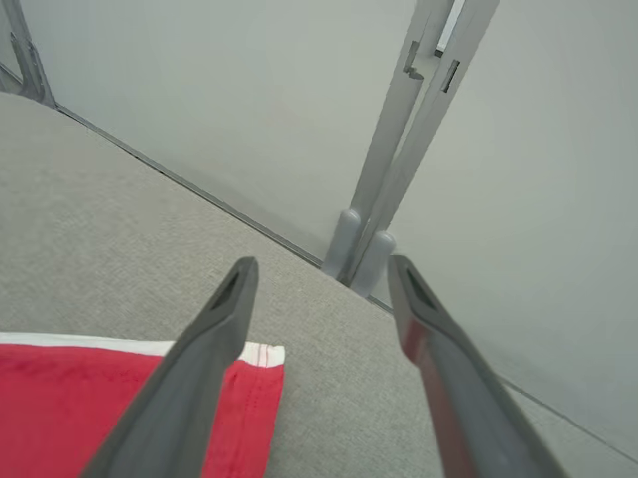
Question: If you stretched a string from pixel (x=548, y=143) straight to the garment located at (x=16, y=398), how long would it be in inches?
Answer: 20.2 in

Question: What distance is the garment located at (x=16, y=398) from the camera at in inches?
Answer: 7.0 in

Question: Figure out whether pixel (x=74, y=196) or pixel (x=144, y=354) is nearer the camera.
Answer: pixel (x=144, y=354)

